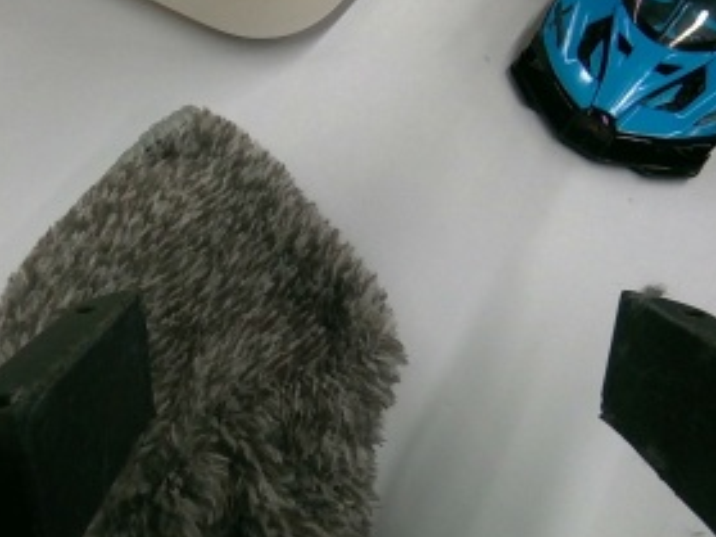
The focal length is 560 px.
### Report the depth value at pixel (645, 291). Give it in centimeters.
~16.5 cm

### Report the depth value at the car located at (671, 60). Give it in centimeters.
~17.2 cm

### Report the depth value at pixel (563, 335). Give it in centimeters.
~15.7 cm

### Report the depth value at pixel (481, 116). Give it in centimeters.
~18.5 cm

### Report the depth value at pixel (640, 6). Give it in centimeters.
~17.7 cm

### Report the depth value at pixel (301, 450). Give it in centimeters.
~12.2 cm

